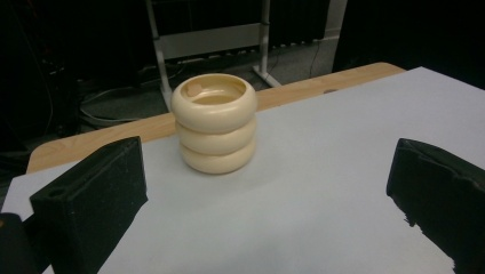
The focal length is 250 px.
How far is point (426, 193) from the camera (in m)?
0.073
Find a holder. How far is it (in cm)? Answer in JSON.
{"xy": [215, 123], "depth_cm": 26.8}
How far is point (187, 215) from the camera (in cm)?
27.3
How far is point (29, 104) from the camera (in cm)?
109.7
